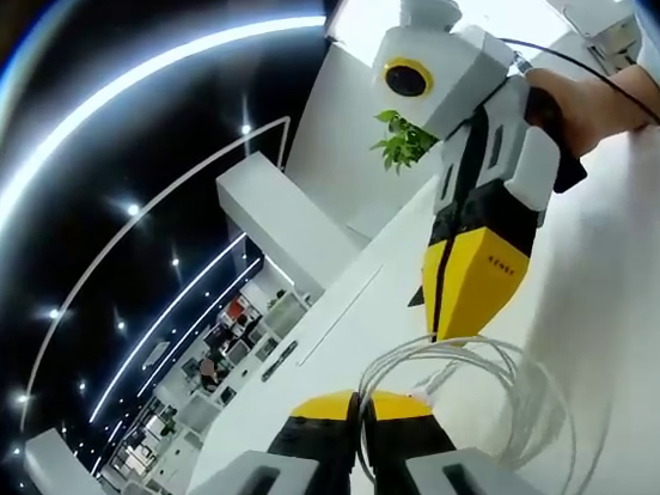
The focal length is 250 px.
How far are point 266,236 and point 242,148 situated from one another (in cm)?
129.5

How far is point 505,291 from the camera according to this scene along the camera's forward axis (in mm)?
80

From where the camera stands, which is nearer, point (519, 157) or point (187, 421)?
point (519, 157)

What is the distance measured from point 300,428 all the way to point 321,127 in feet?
11.319

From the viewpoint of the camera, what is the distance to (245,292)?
500.1 cm

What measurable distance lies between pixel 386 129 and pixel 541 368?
281.0cm

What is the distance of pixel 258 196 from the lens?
297.3 centimetres

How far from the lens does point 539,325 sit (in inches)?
4.38

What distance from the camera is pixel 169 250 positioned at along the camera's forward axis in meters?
3.425

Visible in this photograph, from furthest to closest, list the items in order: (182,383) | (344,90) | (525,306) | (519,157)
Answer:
1. (182,383)
2. (344,90)
3. (525,306)
4. (519,157)

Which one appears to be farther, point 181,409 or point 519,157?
point 181,409

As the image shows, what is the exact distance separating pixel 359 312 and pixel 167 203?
3.304m

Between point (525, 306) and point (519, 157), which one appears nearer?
point (519, 157)

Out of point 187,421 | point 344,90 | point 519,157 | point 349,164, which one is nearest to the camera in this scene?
point 519,157

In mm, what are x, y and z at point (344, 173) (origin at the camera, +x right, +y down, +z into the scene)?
(189, -1004, 3344)

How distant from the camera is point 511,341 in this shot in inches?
4.96

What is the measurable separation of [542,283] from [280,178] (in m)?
3.231

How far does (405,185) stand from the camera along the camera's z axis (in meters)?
2.810

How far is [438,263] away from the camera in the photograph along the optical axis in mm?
110

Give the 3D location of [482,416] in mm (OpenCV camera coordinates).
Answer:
(83, 93, 98)

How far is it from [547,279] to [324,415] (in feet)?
0.570

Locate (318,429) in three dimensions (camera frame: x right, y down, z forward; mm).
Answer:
(-5, 59, 67)

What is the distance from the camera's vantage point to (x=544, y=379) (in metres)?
0.081
